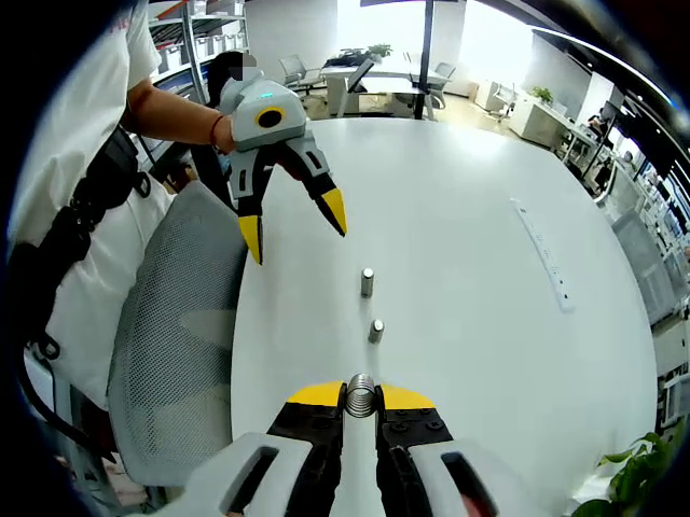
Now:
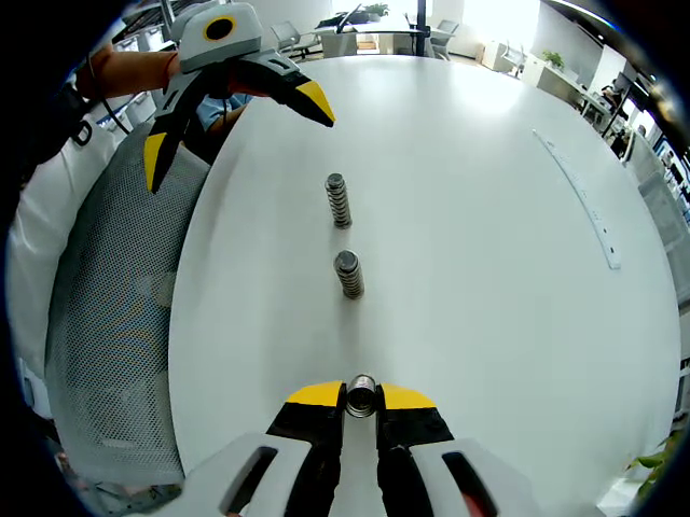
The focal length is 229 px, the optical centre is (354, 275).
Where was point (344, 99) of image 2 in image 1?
[358, 168]
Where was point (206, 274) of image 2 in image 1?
[266, 314]
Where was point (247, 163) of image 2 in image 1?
[286, 225]
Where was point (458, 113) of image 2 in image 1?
[448, 182]
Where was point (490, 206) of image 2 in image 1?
[465, 266]
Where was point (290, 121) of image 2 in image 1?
hidden
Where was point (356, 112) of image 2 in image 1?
[369, 184]
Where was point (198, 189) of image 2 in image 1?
[243, 241]
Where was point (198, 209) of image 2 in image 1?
[249, 261]
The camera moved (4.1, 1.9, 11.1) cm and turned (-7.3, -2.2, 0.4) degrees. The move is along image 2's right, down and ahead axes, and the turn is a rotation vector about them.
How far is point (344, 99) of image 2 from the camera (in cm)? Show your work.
Same point in image 1: (358, 168)
Lens distortion: too large to triangulate
Depth by eye ≈ 30.8 cm
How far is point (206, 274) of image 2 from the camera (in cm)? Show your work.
Same point in image 1: (266, 314)
Lens distortion: too large to triangulate
Depth by eye ≈ 20.1 cm
